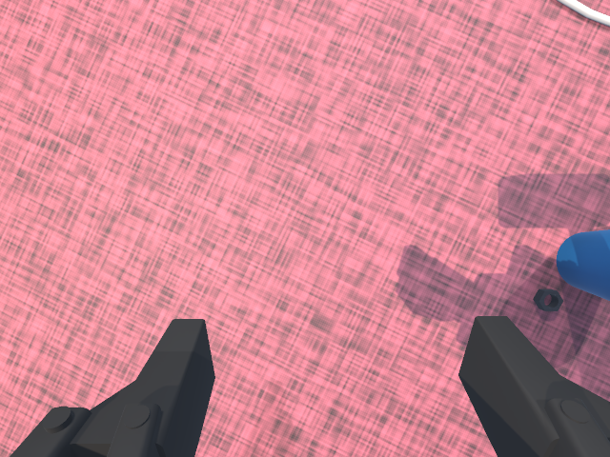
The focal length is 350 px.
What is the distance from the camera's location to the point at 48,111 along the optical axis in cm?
30.4

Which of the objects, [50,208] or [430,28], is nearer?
[430,28]

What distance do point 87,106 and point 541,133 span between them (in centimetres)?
38.0

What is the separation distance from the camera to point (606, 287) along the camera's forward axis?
0.23 meters

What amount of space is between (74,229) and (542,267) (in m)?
0.39

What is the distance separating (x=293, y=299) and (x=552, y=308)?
20.4 centimetres

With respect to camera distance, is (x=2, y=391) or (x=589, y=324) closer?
(x=589, y=324)

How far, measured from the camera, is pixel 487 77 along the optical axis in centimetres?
28.2

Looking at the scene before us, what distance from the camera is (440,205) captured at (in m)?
0.28

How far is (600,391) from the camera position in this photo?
279 mm

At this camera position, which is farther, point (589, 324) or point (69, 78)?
point (69, 78)

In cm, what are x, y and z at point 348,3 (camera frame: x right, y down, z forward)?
(3.6, -18.6, 28.7)

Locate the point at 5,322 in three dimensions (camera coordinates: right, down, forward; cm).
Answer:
(-26.5, 8.3, 30.8)

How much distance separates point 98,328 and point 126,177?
0.13 m

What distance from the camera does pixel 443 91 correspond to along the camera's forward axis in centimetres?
28.4

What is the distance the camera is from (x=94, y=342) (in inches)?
11.94

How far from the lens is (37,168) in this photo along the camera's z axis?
30.5 cm
